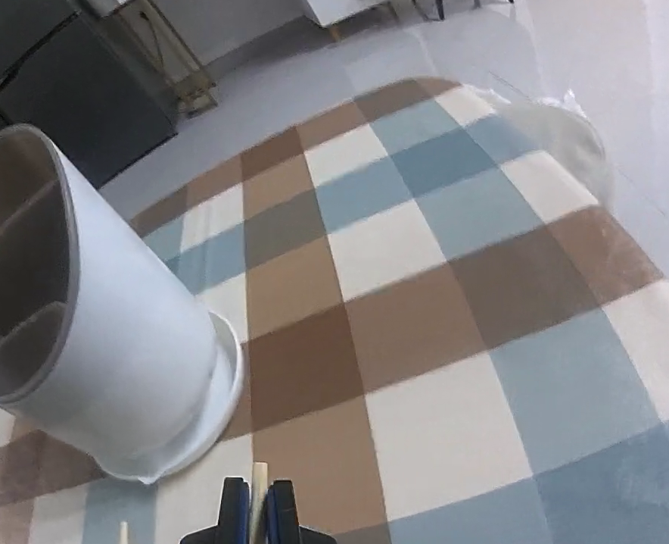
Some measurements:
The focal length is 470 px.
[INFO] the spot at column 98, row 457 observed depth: 20.6 centimeters
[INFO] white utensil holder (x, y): column 94, row 331
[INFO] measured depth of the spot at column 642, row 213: 65.3 centimeters
